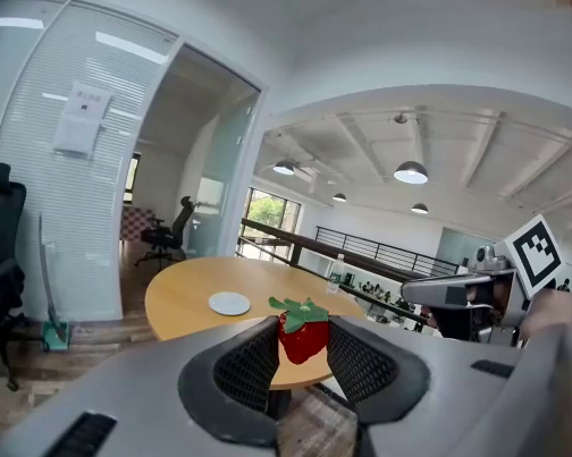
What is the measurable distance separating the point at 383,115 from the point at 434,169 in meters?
2.80

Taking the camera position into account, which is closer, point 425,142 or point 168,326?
point 168,326

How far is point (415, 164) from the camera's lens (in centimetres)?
195.4

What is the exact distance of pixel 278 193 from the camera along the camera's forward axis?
6.06 meters

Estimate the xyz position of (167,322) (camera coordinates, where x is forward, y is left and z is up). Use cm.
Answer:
(42.0, 35.6, -27.4)

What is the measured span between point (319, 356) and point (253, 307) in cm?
30.0

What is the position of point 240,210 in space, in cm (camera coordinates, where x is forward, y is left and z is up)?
(168.1, 45.6, 18.0)

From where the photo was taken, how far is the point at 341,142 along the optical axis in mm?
4079

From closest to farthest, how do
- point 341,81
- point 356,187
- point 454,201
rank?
point 341,81 < point 454,201 < point 356,187

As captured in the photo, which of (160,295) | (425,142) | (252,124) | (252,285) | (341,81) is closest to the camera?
(160,295)

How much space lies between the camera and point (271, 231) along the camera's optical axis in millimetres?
1545

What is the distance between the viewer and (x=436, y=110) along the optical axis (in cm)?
185.2

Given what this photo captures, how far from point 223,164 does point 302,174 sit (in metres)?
3.89

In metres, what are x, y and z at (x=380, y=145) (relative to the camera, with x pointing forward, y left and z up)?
(3.796, -2.402, 2.167)

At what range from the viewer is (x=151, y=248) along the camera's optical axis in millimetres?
2139

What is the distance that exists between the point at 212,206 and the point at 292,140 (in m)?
3.55

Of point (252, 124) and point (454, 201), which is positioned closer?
point (252, 124)

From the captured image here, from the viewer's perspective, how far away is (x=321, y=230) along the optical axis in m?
7.37

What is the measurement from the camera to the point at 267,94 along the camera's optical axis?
155.7 centimetres

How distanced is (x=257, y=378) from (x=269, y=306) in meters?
0.63

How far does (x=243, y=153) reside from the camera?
158.1 centimetres

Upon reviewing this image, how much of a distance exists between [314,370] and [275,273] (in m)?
0.68
